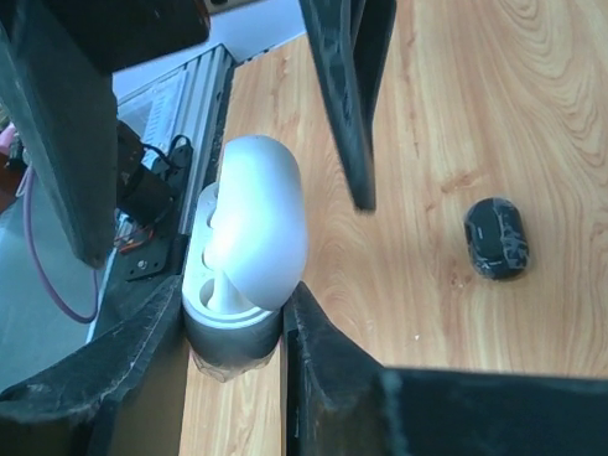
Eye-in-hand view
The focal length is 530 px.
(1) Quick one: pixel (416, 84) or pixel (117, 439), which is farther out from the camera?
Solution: Pixel (416, 84)
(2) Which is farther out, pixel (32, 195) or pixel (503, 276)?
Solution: Pixel (32, 195)
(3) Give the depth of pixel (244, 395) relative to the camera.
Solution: 18.3 in
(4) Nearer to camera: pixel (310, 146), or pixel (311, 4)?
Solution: Pixel (311, 4)
